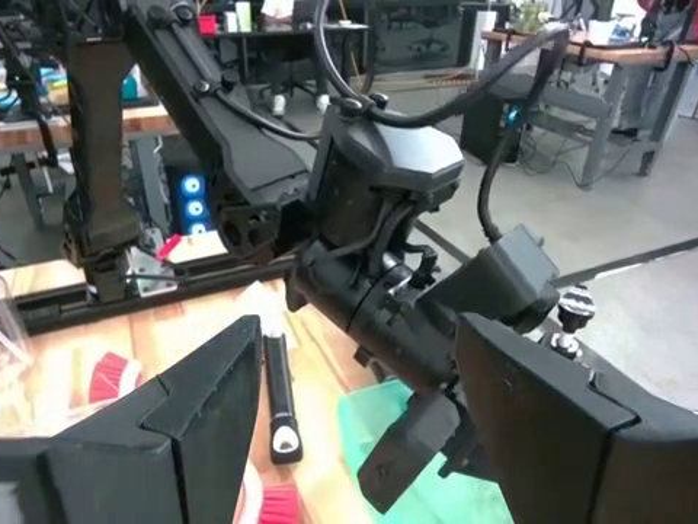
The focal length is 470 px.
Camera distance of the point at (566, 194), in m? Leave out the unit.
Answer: 3.053
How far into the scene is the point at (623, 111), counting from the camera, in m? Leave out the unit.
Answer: 3.198
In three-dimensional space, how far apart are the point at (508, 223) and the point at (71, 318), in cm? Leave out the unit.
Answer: 245.7
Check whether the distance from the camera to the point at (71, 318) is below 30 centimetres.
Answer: No
